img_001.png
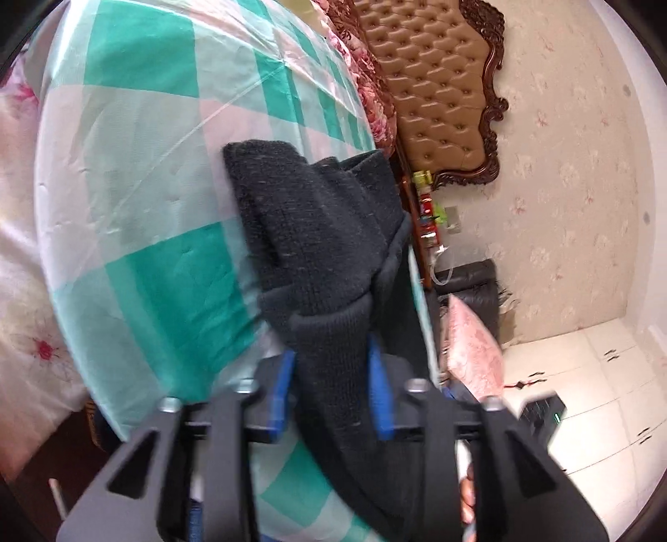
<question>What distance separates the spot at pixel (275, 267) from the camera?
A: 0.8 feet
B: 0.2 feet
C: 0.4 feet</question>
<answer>C</answer>
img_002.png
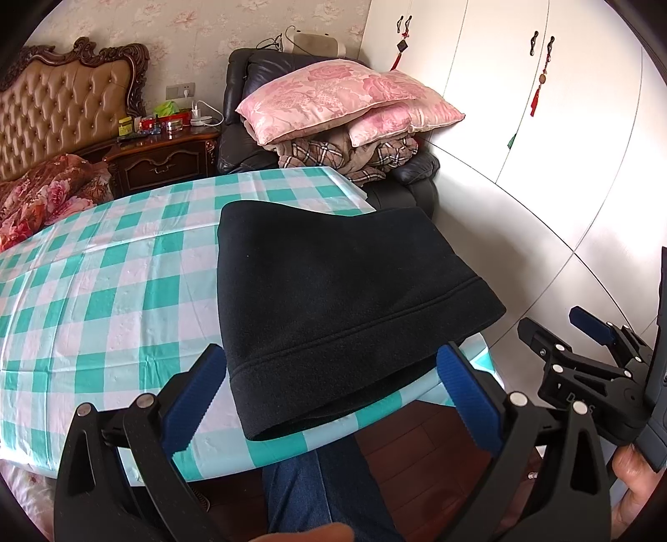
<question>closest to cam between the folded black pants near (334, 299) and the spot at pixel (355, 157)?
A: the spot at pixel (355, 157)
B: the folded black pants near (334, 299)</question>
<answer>B</answer>
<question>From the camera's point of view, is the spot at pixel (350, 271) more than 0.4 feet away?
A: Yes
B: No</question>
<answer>A</answer>
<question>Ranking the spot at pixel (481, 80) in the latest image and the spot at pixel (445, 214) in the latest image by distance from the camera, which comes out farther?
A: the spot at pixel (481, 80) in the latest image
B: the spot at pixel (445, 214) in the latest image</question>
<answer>B</answer>
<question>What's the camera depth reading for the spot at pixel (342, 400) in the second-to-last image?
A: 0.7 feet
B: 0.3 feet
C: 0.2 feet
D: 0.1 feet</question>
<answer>B</answer>
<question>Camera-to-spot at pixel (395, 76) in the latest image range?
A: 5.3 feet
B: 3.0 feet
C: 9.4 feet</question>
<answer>B</answer>
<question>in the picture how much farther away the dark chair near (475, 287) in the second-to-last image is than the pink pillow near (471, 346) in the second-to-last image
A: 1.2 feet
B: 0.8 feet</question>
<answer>A</answer>
